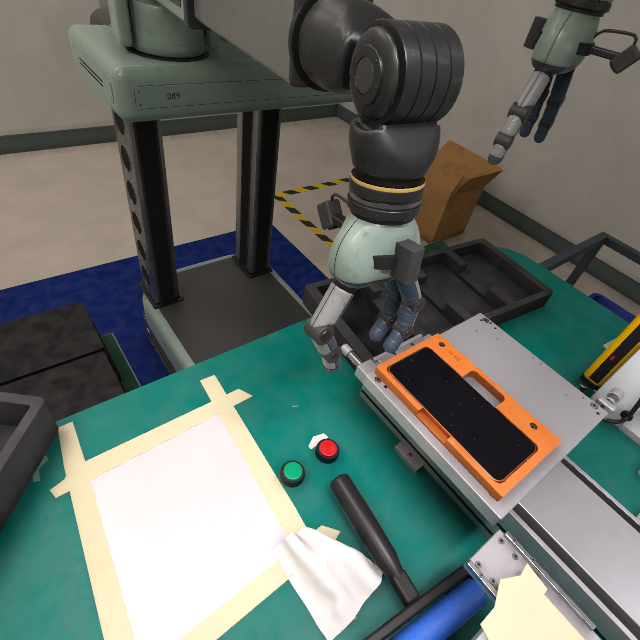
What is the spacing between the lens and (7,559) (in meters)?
0.41

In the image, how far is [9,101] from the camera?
2.28 m

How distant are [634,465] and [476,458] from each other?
0.35 meters

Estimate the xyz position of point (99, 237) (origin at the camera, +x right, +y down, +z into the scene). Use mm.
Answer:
(-1042, -390, 2012)

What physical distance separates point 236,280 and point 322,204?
3.856 feet

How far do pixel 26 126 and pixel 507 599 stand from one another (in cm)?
303.7

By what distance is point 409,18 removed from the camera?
281.2 centimetres

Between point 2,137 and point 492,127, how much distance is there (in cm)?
283.3

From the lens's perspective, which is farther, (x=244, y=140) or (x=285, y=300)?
(x=285, y=300)

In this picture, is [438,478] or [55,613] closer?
[55,613]

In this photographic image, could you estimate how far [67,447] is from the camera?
1.621 feet

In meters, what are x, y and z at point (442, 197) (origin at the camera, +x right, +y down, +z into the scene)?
(0.642, -0.642, 2.231)

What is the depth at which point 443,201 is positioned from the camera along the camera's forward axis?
87.95 inches

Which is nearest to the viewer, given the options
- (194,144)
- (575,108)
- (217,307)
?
(217,307)

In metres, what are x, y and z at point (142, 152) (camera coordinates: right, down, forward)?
(-0.437, -0.412, 1.048)

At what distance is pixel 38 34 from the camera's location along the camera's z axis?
7.164 feet

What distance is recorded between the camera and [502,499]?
40.1cm

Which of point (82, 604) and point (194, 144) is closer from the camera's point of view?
point (82, 604)

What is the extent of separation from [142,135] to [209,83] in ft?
1.11

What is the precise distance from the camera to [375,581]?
430mm

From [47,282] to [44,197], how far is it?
694mm

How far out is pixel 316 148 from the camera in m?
3.12

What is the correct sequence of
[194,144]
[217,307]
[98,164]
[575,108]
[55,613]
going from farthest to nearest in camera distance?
[194,144] > [98,164] > [575,108] > [217,307] > [55,613]
